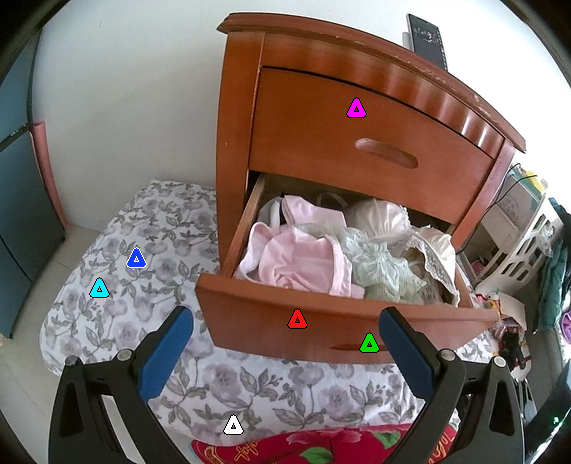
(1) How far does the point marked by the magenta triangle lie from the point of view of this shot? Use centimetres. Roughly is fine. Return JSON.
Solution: {"estimate_cm": 22}
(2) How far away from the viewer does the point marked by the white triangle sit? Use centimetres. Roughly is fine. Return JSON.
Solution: {"estimate_cm": 27}
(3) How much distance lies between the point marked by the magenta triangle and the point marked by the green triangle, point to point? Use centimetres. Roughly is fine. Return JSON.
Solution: {"estimate_cm": 27}
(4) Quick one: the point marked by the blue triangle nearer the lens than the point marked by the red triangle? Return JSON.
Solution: {"estimate": false}
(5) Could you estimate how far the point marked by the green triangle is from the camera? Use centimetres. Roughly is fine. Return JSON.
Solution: {"estimate_cm": 21}
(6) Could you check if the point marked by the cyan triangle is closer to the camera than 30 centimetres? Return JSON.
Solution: {"estimate": false}
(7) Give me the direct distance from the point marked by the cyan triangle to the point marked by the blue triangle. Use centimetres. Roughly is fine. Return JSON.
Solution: {"estimate_cm": 13}
